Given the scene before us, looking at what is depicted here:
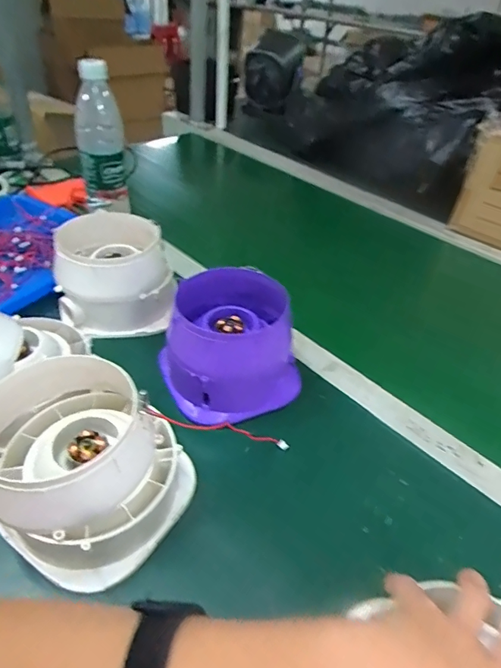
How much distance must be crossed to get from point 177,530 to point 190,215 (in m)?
0.975

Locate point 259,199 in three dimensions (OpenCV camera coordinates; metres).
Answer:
(0.024, -0.356, 1.180)

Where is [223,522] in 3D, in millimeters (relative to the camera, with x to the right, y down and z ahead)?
(-22, 156, 369)

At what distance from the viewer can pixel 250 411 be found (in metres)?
0.449

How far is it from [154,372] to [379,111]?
0.636 metres

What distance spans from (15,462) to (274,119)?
4.121 feet

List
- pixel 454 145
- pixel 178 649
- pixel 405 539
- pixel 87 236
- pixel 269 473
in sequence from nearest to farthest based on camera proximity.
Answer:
pixel 178 649
pixel 405 539
pixel 269 473
pixel 87 236
pixel 454 145

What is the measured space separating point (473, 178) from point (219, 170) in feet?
2.215

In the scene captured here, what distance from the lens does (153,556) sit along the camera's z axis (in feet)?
1.111

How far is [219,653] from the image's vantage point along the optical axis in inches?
7.81

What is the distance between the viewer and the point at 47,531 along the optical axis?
0.967 feet

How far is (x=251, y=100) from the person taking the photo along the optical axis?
1.261m

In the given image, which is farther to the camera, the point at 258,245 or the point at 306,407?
the point at 258,245

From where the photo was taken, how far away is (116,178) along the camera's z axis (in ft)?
2.223

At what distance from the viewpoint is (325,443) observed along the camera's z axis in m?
0.430

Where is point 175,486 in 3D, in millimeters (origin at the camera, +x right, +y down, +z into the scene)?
(-62, 127, 371)

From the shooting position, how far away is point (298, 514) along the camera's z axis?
1.242ft

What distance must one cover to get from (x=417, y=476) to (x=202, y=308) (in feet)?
0.872

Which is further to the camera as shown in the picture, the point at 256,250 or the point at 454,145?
the point at 256,250

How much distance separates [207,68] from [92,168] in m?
0.589

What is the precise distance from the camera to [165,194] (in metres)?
1.197

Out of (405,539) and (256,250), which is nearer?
(405,539)

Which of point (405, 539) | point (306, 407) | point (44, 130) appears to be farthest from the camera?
point (44, 130)
